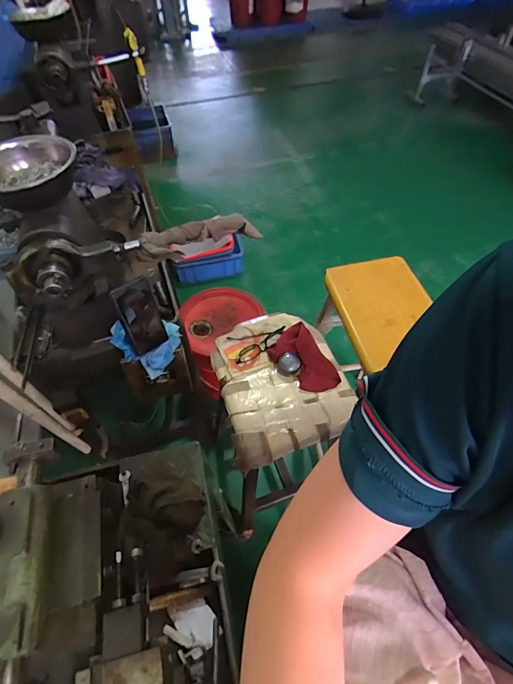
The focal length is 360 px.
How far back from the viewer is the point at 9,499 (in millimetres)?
389

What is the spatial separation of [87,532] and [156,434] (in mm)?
855

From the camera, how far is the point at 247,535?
3.816ft

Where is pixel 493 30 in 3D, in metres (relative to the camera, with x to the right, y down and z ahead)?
(1.331, -1.751, 2.031)

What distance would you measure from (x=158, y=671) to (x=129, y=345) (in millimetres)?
533

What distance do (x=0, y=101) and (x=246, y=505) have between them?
6.122ft

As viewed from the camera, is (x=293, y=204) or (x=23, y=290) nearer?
(x=23, y=290)

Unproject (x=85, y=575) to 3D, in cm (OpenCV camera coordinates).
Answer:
(-20.4, 27.8, 42.9)

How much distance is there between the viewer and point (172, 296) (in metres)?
0.884

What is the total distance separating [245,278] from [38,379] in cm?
113.9

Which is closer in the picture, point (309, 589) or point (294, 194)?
point (309, 589)

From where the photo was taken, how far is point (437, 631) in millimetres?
344

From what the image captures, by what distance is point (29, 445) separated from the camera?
1.409 ft

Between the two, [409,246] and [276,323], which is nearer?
[276,323]

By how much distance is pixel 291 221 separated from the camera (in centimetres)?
218.5

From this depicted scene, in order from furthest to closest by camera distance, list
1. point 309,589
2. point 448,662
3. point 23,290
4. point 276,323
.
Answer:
point 276,323, point 23,290, point 448,662, point 309,589

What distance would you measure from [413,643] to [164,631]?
1.162 feet

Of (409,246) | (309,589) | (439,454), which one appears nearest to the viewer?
(439,454)

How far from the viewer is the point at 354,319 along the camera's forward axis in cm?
78.1

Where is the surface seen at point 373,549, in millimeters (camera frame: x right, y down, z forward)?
(77, 136, 237)

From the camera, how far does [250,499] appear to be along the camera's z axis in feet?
3.491

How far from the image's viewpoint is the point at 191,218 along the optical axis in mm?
2243

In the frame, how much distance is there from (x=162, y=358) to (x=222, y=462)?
719mm
